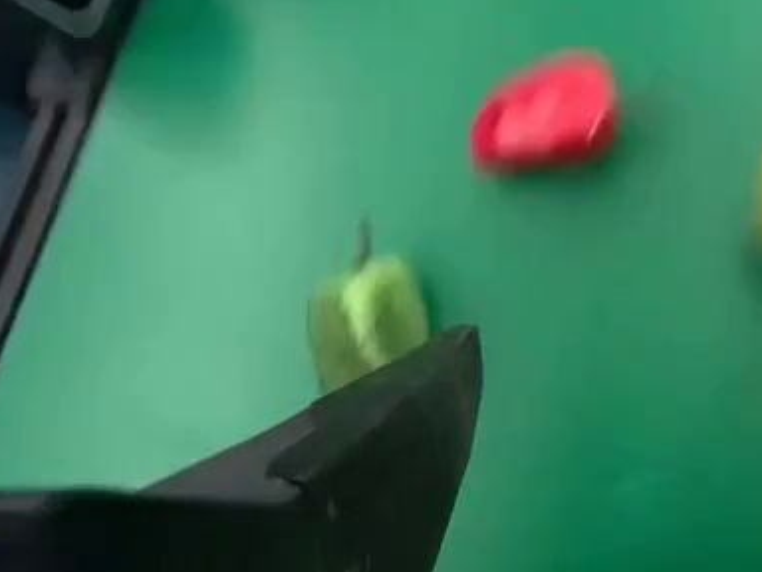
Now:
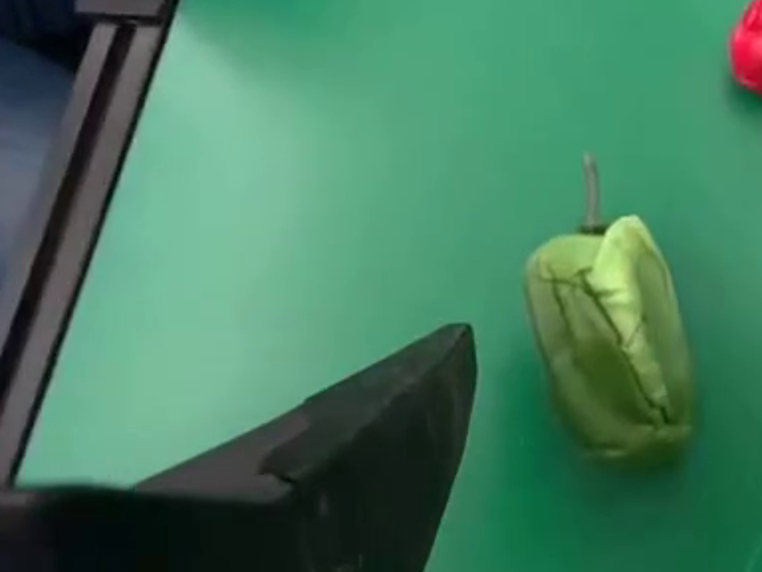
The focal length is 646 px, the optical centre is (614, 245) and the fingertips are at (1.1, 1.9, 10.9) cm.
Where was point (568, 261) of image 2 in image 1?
[337, 288]
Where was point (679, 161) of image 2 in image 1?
[445, 215]
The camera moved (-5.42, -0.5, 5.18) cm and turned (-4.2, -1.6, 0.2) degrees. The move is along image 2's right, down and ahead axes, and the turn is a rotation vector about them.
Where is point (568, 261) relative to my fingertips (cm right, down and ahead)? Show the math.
In image 1: (337, 288)
Lens distortion: small
Corrected for the turn = (337, 288) rotated by (4.2, 1.6, -0.2) degrees = (359, 241)
Disparity in x = 359 - 568 = -209 px
Pixels from centre = 359 - 614 = -255 px
Depth = (focal length * move right - pixels from centre * move ahead) / disparity = (646 * (-5.42) - (-255) * 5.18) / (-209) = (-3501.32 - (-1320.9)) / (-209) = -2180.42 / (-209) = 10.4 cm
Right of the camera = (x - centre x) * depth / focal length = (568 - 614) * 10.4 / 646 = -0.7 cm
Down from the camera = (y - centre y) * depth / focal length = (261 - 245) * 10.4 / 646 = 0.3 cm
Offset = (right, down, depth) - fingertips = (-0.7, 0.3, 10.4) - (1.1, 1.9, 10.9) = (-1.8, -1.6, -0.5) cm
Would closing now pinch that exact spot? maybe
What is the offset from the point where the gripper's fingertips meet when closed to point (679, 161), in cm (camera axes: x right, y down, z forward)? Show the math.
In image 1: (445, 215)
Lens distortion: small
Corrected for the turn = (445, 215) rotated by (4.2, 1.6, -0.2) degrees = (463, 168)
Disparity in x = 463 - 679 = -216 px
Pixels from centre = 463 - 614 = -151 px
Depth = (focal length * move right - pixels from centre * move ahead) / disparity = (646 * (-5.42) - (-151) * 5.18) / (-216) = (-3501.32 - (-782.18)) / (-216) = -2719.14 / (-216) = 12.6 cm
Right of the camera = (x - centre x) * depth / focal length = (679 - 614) * 12.6 / 646 = 1.3 cm
Down from the camera = (y - centre y) * depth / focal length = (161 - 245) * 12.6 / 646 = -1.6 cm
Offset = (right, down, depth) - fingertips = (1.3, -1.6, 12.6) - (1.1, 1.9, 10.9) = (0.2, -3.5, 1.7) cm
Would closing now pinch that exact spot? no
